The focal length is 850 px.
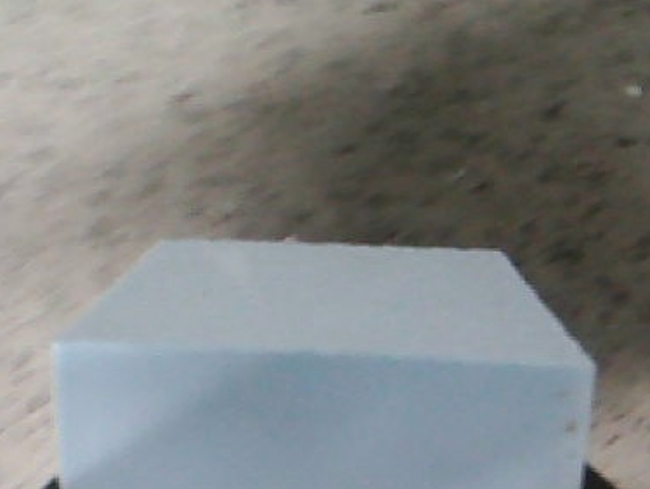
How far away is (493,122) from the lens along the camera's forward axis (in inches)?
6.57

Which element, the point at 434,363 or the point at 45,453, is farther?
the point at 45,453

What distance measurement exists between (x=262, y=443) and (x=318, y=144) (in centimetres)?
8.7

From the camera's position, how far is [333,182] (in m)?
0.172

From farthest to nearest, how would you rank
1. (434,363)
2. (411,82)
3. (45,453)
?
(45,453), (411,82), (434,363)

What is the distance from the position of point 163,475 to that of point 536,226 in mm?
99

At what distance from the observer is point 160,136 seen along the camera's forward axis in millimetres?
174

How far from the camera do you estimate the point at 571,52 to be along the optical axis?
163mm

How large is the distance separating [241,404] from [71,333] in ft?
0.069

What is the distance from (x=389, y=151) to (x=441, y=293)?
55 mm

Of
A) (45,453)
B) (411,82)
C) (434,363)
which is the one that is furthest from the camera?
(45,453)

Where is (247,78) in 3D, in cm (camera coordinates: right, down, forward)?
(-1.5, -3.3, 17.0)

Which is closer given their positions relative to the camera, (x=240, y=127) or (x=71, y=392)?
(x=71, y=392)

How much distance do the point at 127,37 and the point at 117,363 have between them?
97mm

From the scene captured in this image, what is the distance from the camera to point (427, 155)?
169 millimetres

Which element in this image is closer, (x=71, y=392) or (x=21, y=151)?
(x=71, y=392)

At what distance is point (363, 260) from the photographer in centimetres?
13.9

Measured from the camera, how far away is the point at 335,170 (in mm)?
171

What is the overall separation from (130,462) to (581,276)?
4.15 inches

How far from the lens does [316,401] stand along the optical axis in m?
0.095

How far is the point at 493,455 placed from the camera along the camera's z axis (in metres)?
0.095

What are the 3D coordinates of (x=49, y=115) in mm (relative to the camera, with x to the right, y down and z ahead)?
(-57, -26, 176)

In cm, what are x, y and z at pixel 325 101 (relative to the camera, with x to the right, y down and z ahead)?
(0.0, -2.8, 17.0)
